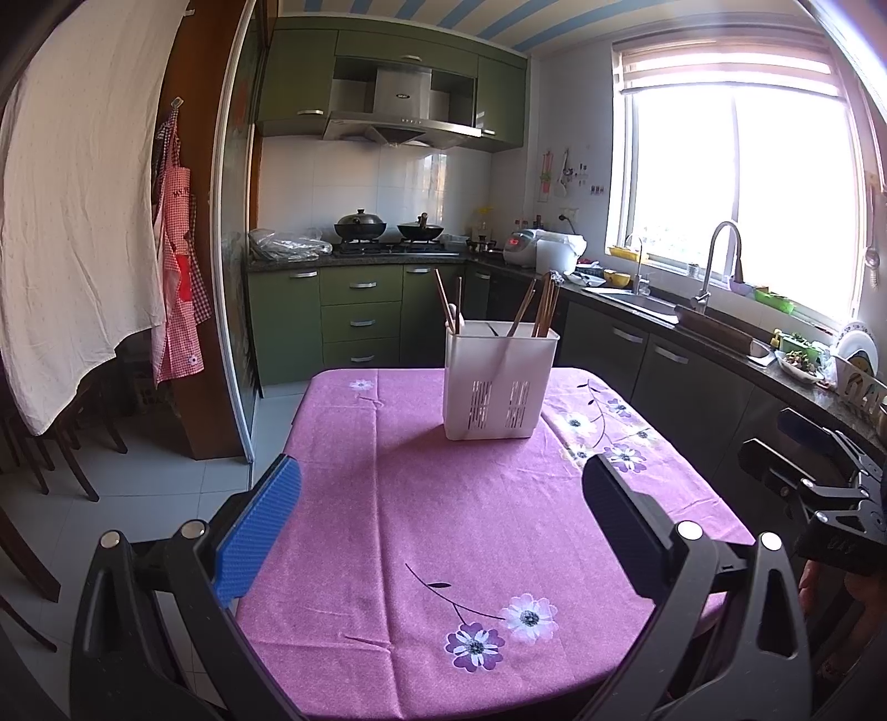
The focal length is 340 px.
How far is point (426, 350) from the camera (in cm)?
215.9
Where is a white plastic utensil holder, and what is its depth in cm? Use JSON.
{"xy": [499, 382], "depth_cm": 43.8}
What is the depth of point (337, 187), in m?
2.010
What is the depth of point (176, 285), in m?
0.898
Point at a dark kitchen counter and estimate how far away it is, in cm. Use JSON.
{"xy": [720, 344], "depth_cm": 74.7}
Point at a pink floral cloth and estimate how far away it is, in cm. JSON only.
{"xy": [443, 526], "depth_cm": 33.1}
